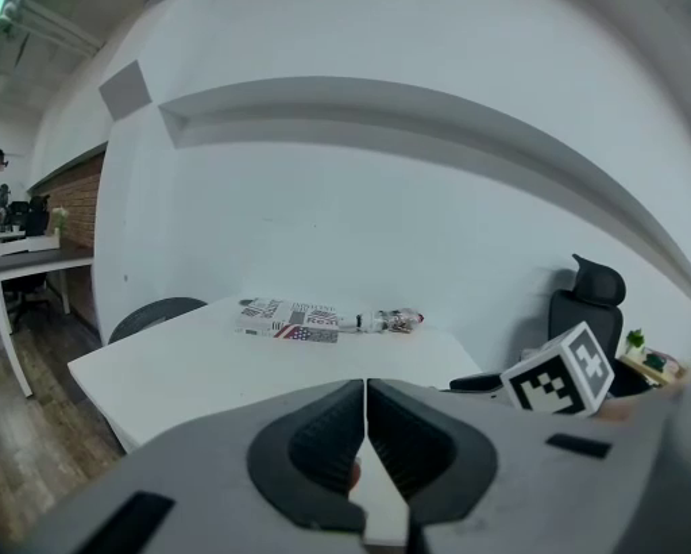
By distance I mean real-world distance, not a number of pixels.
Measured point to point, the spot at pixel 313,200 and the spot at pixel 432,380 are 643 mm apart.
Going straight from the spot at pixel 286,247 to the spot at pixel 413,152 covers 556 mm.
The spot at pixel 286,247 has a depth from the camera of 720 mm.
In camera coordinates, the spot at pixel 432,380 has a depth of 392 mm.
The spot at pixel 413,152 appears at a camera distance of 603 mm.
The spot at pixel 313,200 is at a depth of 680 mm.
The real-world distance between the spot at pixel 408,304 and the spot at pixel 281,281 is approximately 467 mm.
